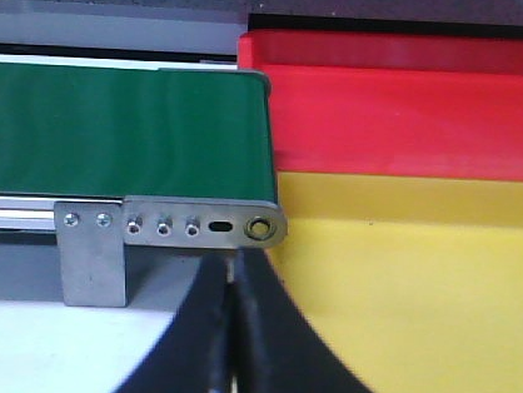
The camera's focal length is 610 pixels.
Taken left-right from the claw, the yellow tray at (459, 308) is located 0.12 meters to the right.
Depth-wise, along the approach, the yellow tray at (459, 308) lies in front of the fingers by 0.19 meters.
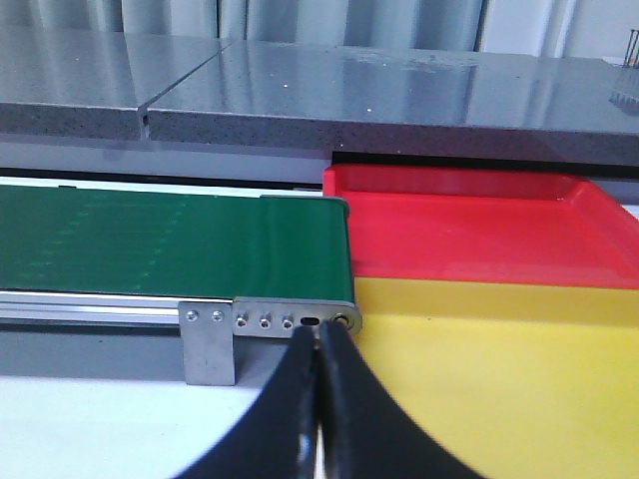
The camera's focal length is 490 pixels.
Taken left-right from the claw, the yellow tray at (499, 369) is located 0.13 meters to the right.
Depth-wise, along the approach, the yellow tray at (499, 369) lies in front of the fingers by 0.20 meters.
